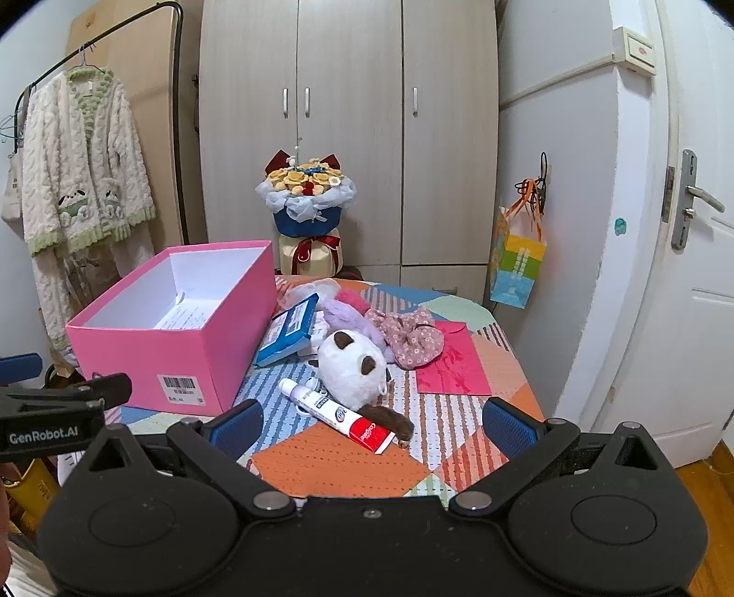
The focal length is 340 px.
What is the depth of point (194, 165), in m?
1.183
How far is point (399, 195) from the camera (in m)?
1.132
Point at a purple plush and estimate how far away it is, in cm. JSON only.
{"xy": [340, 316], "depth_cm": 38.5}
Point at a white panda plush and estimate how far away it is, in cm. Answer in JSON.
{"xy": [353, 368], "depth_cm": 33.6}
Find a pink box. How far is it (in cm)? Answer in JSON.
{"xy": [187, 332], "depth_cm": 28.7}
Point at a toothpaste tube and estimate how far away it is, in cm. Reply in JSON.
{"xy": [375, 438], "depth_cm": 32.2}
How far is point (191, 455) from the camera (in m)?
0.067
